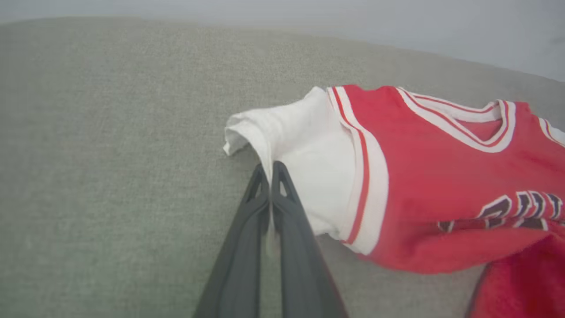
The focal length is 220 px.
(1) How far off is the point at (354, 127) from whoever took this picture? (Unit: millimetres) A rough figure will do.
Solution: That's 182 millimetres.
(2) Is the point at (127, 277) less than 200 millimetres away from where the picture was taken? (Y/N)
Solution: Y.
(3) is the camera less than 400 millimetres away from the point at (425, 68)
(Y/N)
Solution: Y.
(4) The point at (491, 79) and the point at (206, 48): which of them is farther from the lens?
Solution: Looks like the point at (491, 79).
(5) Kindly provide the distance between the point at (491, 79) and the point at (483, 260). (Unit: millimetres) A rough figure will do.
Solution: approx 301 millimetres
(6) So how far away from us is the point at (483, 260) in this picture? (Unit: millimetres) A rough figure will do.
Solution: Around 143 millimetres.
(7) What's the camera's distance to the point at (205, 153)? (Unit: millimetres) A rough figure will do.
Solution: 161 millimetres or so.
(8) Between the point at (206, 48) and the point at (425, 68), how far is it? (Unit: millimetres) A rough figure will do.
Solution: Around 282 millimetres, point to point.
